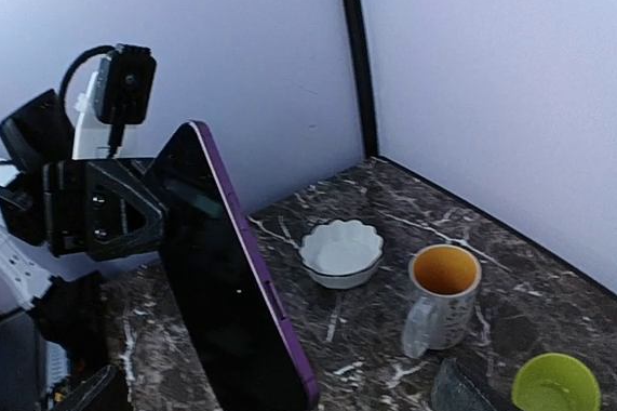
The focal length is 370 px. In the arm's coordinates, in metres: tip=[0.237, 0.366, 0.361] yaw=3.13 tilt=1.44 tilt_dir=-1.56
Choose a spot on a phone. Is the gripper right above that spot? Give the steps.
Phone: at (254, 361)
Spot straight below the gripper: below the image
Error right in the image: about -0.021 m
Error up in the image: about 0.042 m
Image right, in the arm's axes = (cos(yaw), sin(yaw)) = (cos(3.13), sin(3.13)) = (-1.000, 0.012)
Image up, in the arm's axes = (-sin(yaw), cos(yaw)) = (-0.012, -1.000)
Move = error right * image right + error up * image up = -0.021 * (-1.000, 0.012) + 0.042 * (-0.012, -1.000) = (0.020, -0.042) m
Target = tip + move = (0.237, 0.366) + (0.020, -0.042) = (0.257, 0.324) m
Distance to move = sqrt(0.020^2 + (-0.042)^2) = 0.047 m
Lined up (within 0.02 m)? 0.047 >= 0.02, so no
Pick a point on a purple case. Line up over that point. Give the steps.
Purple case: at (246, 240)
Spot straight below the gripper: below the image
Error right in the image: about -0.016 m
Error up in the image: about 0.071 m
Image right, in the arm's axes = (cos(yaw), sin(yaw)) = (cos(3.13), sin(3.13)) = (-1.000, 0.012)
Image up, in the arm's axes = (-sin(yaw), cos(yaw)) = (-0.012, -1.000)
Move = error right * image right + error up * image up = -0.016 * (-1.000, 0.012) + 0.071 * (-0.012, -1.000) = (0.015, -0.071) m
Target = tip + move = (0.237, 0.366) + (0.015, -0.071) = (0.252, 0.295) m
Distance to move = sqrt(0.015^2 + (-0.071)^2) = 0.073 m
Lined up before the move (within 0.02 m)? 0.073 >= 0.02, so no
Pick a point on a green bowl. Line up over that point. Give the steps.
Green bowl: at (557, 392)
Spot straight below the gripper: below the image
Error right in the image: about 0.280 m
Error up in the image: about 0.096 m
Image right, in the arm's axes = (cos(yaw), sin(yaw)) = (cos(3.13), sin(3.13)) = (-1.000, 0.012)
Image up, in the arm's axes = (-sin(yaw), cos(yaw)) = (-0.012, -1.000)
Move = error right * image right + error up * image up = 0.280 * (-1.000, 0.012) + 0.096 * (-0.012, -1.000) = (-0.281, -0.093) m
Target = tip + move = (0.237, 0.366) + (-0.281, -0.093) = (-0.044, 0.273) m
Distance to move = sqrt((-0.281)^2 + (-0.093)^2) = 0.296 m
Lined up before the move (within 0.02 m)? 0.296 >= 0.02, so no
